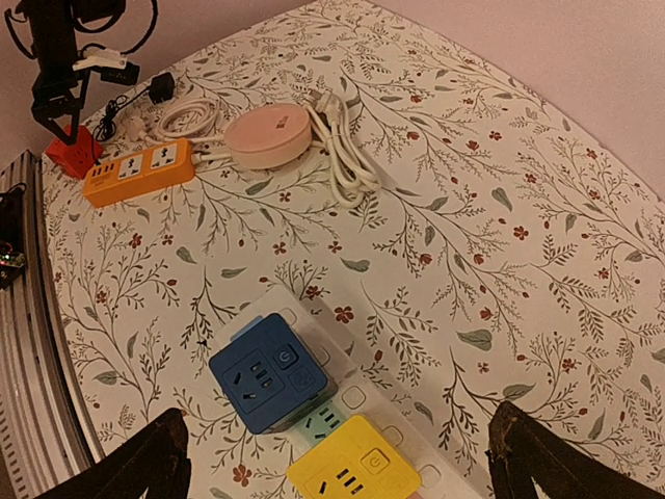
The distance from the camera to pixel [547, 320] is 11.3 inches.
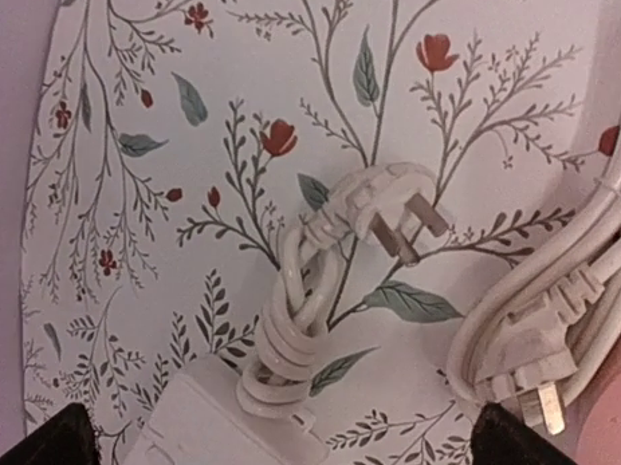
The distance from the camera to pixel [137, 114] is 8.5 inches.
